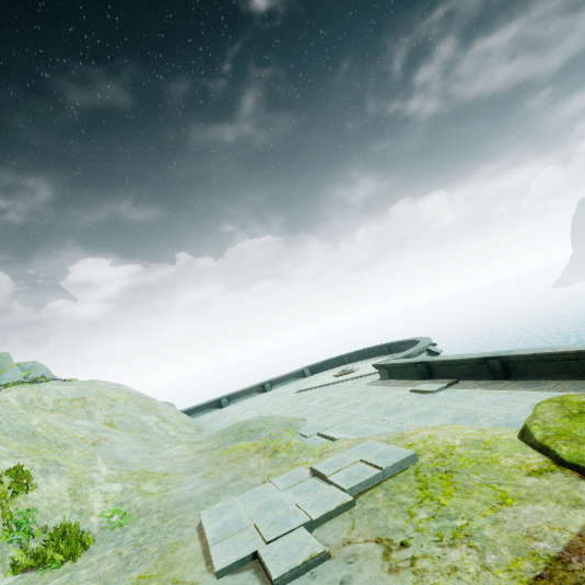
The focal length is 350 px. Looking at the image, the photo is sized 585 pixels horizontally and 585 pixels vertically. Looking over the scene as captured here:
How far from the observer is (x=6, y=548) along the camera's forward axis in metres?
6.95

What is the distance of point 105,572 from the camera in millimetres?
6071

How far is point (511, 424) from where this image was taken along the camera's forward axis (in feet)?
29.2

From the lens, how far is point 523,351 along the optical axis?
12105 millimetres

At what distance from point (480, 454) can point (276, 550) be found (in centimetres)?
391

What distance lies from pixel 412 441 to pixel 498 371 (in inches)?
257

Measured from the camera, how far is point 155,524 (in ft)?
24.5

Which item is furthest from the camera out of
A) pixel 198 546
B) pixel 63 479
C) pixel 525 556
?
pixel 63 479

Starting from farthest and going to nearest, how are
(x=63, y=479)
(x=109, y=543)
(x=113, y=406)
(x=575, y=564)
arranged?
(x=113, y=406) > (x=63, y=479) > (x=109, y=543) > (x=575, y=564)

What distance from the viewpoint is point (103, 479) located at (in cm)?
981

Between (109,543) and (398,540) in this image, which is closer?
(398,540)

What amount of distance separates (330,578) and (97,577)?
4315 mm

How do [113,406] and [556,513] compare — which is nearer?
[556,513]

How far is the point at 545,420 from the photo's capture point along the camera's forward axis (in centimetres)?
656

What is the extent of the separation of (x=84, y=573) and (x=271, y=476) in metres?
3.97

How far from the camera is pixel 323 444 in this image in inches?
384

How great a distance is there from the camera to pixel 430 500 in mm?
5532

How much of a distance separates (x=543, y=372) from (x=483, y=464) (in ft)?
23.3

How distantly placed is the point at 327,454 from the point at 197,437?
11.4 metres

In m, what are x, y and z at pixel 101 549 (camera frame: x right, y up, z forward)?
(-3.85, -5.15, 6.91)

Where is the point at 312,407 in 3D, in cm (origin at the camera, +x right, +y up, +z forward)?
(91, -575, 1771)

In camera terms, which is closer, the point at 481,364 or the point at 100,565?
the point at 100,565

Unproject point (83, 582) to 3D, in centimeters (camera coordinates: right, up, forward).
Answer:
(-359, -495, 589)
